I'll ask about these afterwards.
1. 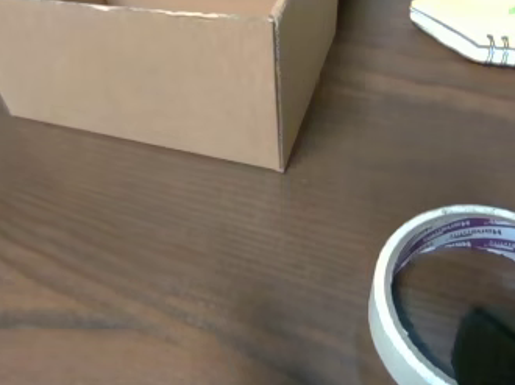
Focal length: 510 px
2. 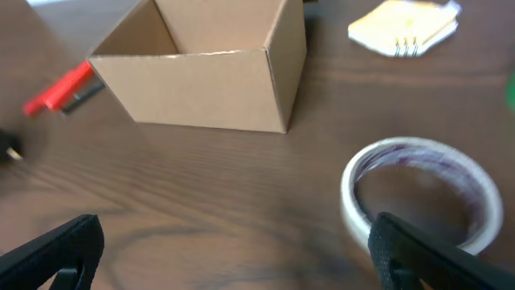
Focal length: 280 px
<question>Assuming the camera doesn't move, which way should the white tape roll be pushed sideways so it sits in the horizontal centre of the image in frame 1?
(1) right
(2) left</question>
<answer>2</answer>
